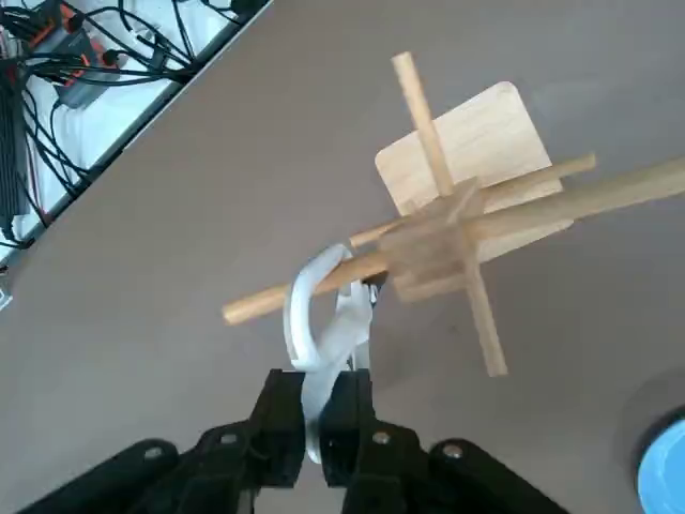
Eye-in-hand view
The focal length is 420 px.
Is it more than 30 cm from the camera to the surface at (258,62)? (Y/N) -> Y
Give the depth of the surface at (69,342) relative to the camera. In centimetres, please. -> 72.9 cm
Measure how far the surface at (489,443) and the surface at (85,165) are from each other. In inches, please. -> 27.7 in
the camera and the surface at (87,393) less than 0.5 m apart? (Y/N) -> N
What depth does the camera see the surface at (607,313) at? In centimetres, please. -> 42.8 cm
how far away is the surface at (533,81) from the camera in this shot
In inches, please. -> 15.8 in
